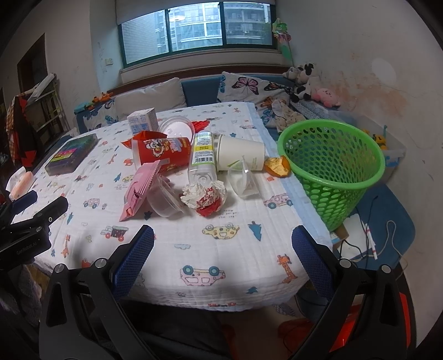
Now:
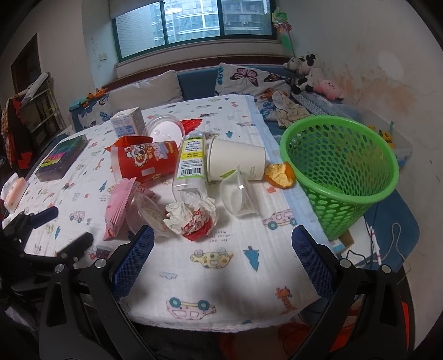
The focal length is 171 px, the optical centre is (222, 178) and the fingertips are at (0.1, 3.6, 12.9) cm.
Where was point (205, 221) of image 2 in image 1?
[216, 198]
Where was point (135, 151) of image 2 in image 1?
[153, 144]
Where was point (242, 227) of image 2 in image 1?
[247, 207]
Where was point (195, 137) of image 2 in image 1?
[205, 135]
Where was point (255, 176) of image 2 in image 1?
[256, 166]
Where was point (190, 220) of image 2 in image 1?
[204, 195]
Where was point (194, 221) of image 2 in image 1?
[208, 196]
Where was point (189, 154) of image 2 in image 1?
[201, 147]
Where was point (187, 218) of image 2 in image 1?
[202, 194]
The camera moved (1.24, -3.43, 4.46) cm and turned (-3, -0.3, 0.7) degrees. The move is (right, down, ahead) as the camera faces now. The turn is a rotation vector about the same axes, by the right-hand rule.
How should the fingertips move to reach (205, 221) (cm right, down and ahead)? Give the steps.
In image 1: (216, 198)
Lens distortion: small
Corrected for the turn = (216, 198) rotated by (3, 0.3, -0.7) degrees = (217, 189)
Shift in y = 189 − 221 = -32 px
Pixels from centre = 189 − 178 = 11 px
Depth = (focal length × move down − pixels from centre × move ahead) ÷ shift = (171 × (-3.43) − 11 × 4.46) ÷ (-32) = (-586.53 − 49.06) ÷ (-32) = -635.59 ÷ (-32) = 19.9 cm
Right of the camera ≈ -2.1 cm
Down from the camera ≈ 5.1 cm
From the fingertips = (right, down, depth) − fingertips = (-2.1, 5.1, 19.9) − (0.1, 3.6, 12.9) = (-2.2, 1.5, 7.0) cm
Between the fingers? no
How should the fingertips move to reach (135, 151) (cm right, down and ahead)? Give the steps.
In image 1: (153, 144)
Lens distortion: too large to triangulate
Depth by eye ≈ 24.7 cm
Right of the camera ≈ -14.0 cm
Down from the camera ≈ -4.4 cm
From the fingertips = (right, down, depth) − fingertips = (-14.0, -4.4, 24.7) − (0.1, 3.6, 12.9) = (-14.1, -8.0, 11.8) cm
Between the fingers? no
